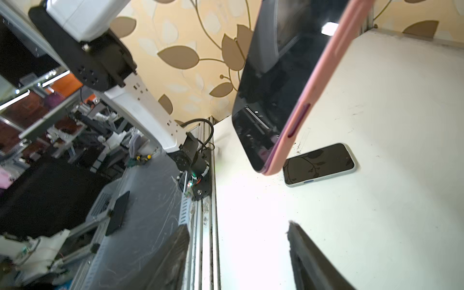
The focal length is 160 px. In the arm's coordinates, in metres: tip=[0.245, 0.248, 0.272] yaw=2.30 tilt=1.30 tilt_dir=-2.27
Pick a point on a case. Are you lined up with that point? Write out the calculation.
Case: at (324, 75)
Spot straight below the gripper: below the image
Gap right in the image ≈ 0.070 m
Gap up in the image ≈ 0.045 m
Image right, in the arm's axes = (cos(yaw), sin(yaw)) = (cos(2.30), sin(2.30)) = (-0.666, 0.746)
Image up, in the arm's axes = (-sin(yaw), cos(yaw)) = (-0.746, -0.666)
Move = gap right × image right + gap up × image up = 0.070 × (-0.666, 0.746) + 0.045 × (-0.746, -0.666) = (-0.080, 0.022) m
New position = tip + move = (0.245, 0.248) + (-0.080, 0.022) = (0.165, 0.270) m
Distance to move = √((-0.080)² + 0.022²) = 0.083 m
Lined up (within 0.02 m)? 0.083 ≥ 0.02, so no
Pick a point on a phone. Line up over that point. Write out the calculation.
Phone: at (318, 163)
Spot straight below the gripper: below the image
Gap right in the image ≈ 0.080 m
Gap up in the image ≈ 0.202 m
Image right, in the arm's axes = (cos(yaw), sin(yaw)) = (cos(2.30), sin(2.30)) = (-0.666, 0.746)
Image up, in the arm's axes = (-sin(yaw), cos(yaw)) = (-0.746, -0.666)
Move = gap right × image right + gap up × image up = 0.080 × (-0.666, 0.746) + 0.202 × (-0.746, -0.666) = (-0.204, -0.075) m
New position = tip + move = (0.245, 0.248) + (-0.204, -0.075) = (0.041, 0.173) m
Distance to move = √((-0.204)² + (-0.075)²) = 0.217 m
Lined up before the move (within 0.02 m)? 0.217 ≥ 0.02, so no
